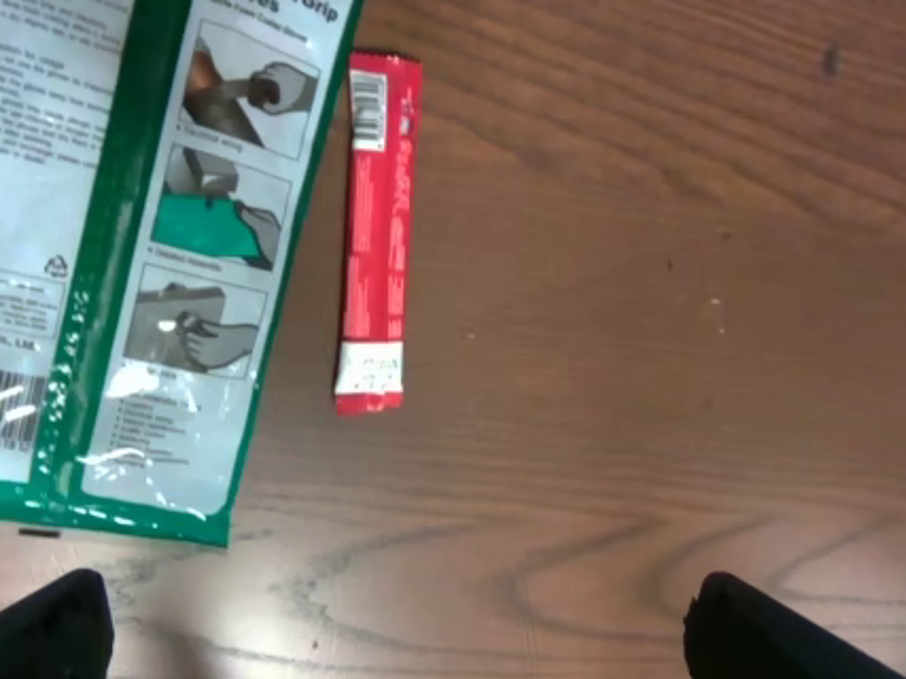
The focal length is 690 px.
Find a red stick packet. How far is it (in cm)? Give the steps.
Location: (385, 75)
Endpoints: (372, 409), (386, 53)
Apparent size = sqrt((386 - 372)^2 + (409 - 53)^2) = 356 px
True size: about 15.6 cm
Distance from the camera = focal length * true size / apparent size = 690 * 15.6 / 356 = 30.2 cm
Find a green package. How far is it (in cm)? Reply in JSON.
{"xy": [141, 117], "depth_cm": 26.0}
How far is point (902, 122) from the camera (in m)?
0.389
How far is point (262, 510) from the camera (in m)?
0.323
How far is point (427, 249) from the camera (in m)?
0.321
